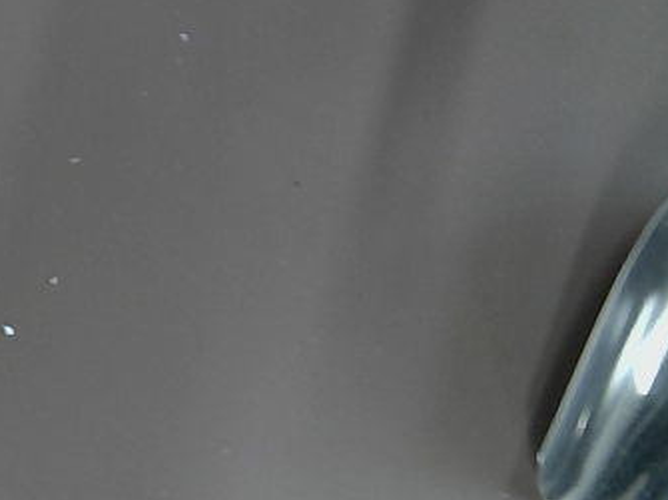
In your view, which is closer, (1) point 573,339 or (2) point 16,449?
(2) point 16,449

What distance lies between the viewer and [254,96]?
0.322 meters

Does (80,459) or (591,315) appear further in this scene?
(591,315)

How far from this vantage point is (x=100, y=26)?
1.041 ft

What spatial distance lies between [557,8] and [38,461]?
239 millimetres

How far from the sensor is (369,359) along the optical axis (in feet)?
1.058

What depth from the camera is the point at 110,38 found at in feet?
1.041

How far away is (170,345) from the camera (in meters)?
0.316

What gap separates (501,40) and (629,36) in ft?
0.146

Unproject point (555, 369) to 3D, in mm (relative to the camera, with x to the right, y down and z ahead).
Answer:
(77, 42, 330)

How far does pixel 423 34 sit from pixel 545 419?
14.1 centimetres

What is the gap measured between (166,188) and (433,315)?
10.3 cm

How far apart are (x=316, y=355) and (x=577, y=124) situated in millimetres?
121

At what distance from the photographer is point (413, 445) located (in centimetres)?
32.3

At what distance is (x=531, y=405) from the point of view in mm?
328

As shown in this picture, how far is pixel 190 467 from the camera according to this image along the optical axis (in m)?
0.315

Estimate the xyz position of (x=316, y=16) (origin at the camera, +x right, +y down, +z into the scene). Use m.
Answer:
(-0.007, -0.081, 0.325)

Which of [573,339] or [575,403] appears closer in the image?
[575,403]

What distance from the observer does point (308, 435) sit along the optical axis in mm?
319

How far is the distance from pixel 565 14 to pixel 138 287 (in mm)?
176

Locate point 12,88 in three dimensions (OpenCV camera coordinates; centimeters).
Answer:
(-11.1, -5.6, 31.3)
